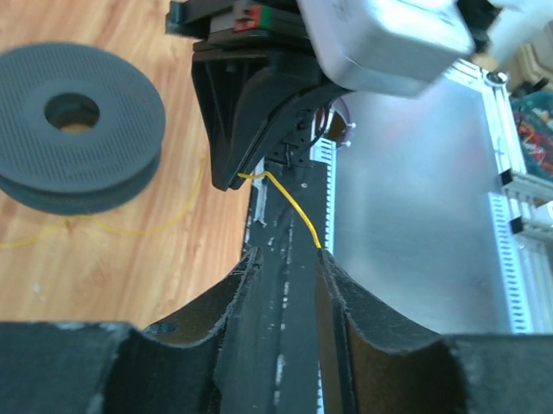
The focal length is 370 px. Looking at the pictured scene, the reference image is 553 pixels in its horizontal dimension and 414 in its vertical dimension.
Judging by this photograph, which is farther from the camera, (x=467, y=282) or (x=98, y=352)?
(x=467, y=282)

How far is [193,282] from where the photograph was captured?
45.8cm

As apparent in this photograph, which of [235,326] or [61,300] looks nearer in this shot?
[235,326]

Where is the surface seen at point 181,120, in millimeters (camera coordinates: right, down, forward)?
(-137, -126, 548)

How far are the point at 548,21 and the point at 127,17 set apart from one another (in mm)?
2244

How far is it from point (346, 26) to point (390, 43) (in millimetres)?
13

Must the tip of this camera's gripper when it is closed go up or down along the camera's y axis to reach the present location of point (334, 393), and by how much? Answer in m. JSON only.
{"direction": "down", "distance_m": 0.022}

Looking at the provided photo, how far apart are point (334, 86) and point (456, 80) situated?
81.8cm

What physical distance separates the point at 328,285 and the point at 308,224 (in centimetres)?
43.1

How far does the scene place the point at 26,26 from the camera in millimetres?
522

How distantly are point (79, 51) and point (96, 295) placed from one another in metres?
0.29

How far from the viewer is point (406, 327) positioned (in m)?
0.07

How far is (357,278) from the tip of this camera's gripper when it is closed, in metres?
0.41

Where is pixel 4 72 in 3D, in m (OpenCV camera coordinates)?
(-0.294, -0.146, 0.414)

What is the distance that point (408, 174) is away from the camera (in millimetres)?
658

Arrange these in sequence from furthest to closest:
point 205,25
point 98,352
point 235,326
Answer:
point 205,25 → point 235,326 → point 98,352

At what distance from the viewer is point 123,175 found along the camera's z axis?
1.352 feet

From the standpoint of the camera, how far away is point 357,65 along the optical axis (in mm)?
103

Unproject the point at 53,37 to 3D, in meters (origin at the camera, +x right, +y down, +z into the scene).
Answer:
(-0.310, -0.236, 0.529)

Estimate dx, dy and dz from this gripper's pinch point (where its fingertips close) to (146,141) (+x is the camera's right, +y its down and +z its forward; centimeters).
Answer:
(-15.5, -9.4, 28.9)

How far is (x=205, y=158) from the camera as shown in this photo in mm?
534

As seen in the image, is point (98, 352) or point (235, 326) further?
point (235, 326)

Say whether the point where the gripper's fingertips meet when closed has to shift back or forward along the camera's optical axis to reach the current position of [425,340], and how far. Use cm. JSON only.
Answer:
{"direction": "back", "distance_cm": 8.3}

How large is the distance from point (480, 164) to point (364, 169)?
298 mm

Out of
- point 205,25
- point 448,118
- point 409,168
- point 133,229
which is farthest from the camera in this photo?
point 448,118

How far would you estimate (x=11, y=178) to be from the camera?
37.3cm

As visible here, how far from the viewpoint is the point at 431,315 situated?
55.3 centimetres
